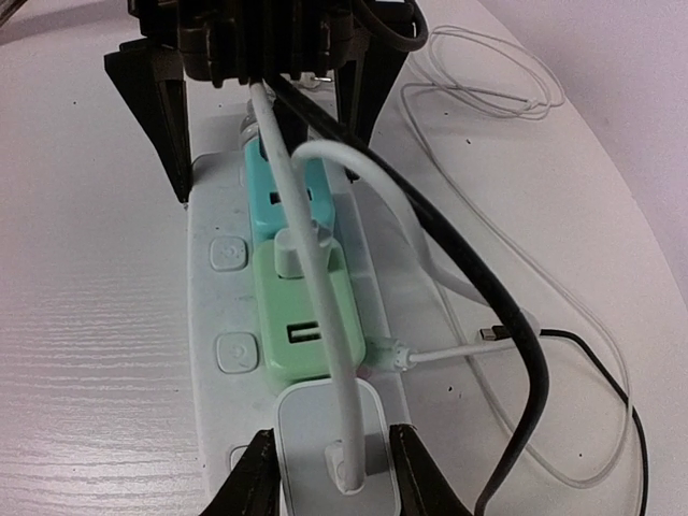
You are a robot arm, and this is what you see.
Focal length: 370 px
[request] Checking: how far is the white charger plug at [306, 425] from my camera right now?
a: 8.5 cm
b: 18.3 cm
c: 12.5 cm
[reply] a
[request] Give the depth of the power strip at [220, 312] relative to the camera.
a: 4.0 cm
b: 7.4 cm
c: 13.7 cm
d: 25.4 cm
[reply] c
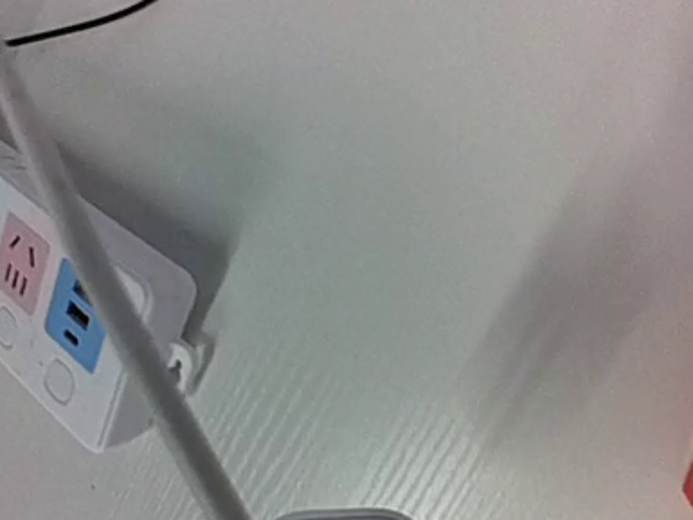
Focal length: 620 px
[request] Checking: how far is the surface at [177, 224] from my camera right now?
a: 24.9 cm
b: 14.3 cm
[reply] a
[request] Give the depth of the surface at [364, 472] relative to the camera.
a: 21.3 cm
b: 14.7 cm
[reply] a
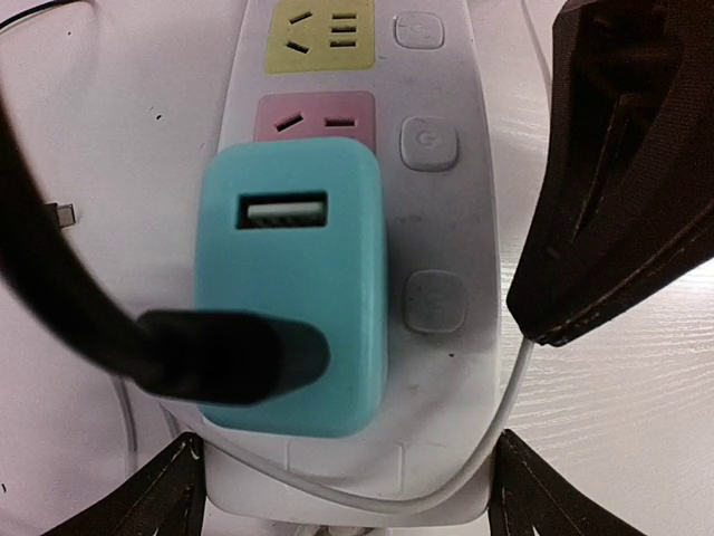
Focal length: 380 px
[request] Checking: how far is the surface at [584, 307] from my camera right now?
a: 6.1 cm
b: 2.8 cm
[reply] a
[request] Give the depth of the power strip at [463, 223] relative to the camera.
a: 9.3 cm
b: 2.0 cm
c: 4.4 cm
[reply] a
